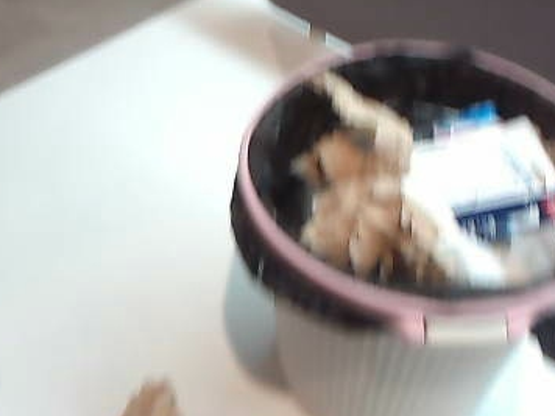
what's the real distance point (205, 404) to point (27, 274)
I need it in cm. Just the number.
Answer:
23.4
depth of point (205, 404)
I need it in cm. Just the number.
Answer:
62.3
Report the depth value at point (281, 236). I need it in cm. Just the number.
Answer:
41.6
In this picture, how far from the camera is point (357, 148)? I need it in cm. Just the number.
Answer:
46.2
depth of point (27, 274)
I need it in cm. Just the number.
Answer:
72.0
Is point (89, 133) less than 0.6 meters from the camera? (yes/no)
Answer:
no
